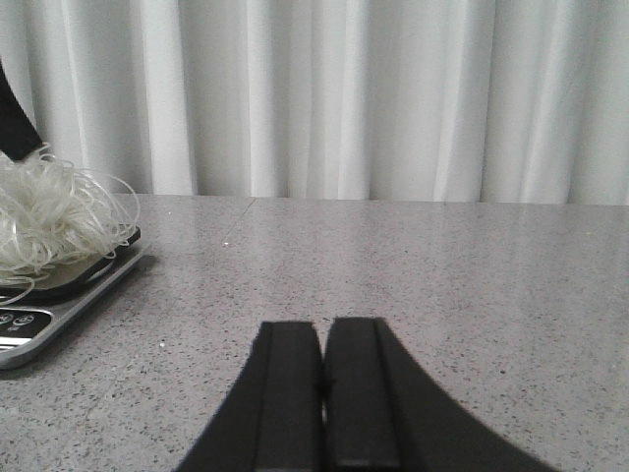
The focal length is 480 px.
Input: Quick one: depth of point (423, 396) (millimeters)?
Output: 77 millimeters
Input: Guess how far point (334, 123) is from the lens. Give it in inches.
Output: 27.8 inches
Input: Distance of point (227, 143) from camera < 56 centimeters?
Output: nope
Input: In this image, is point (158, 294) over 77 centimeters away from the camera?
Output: nope
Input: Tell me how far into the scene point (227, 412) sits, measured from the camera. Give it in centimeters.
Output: 7.6 centimeters
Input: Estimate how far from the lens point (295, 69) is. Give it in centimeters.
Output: 69.5 centimeters
